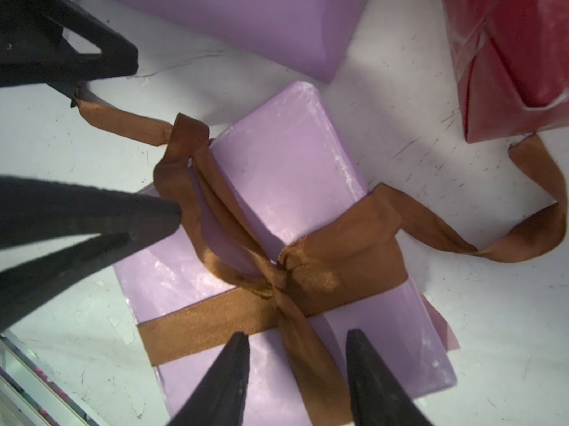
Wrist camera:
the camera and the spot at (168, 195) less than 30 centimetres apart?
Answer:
yes
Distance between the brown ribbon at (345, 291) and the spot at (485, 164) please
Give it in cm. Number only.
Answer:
13.6
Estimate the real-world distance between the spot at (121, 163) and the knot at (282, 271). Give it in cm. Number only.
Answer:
19.6
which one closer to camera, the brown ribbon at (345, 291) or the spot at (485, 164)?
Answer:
brown ribbon at (345, 291)
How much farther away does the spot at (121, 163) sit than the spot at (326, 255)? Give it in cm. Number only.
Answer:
12.2
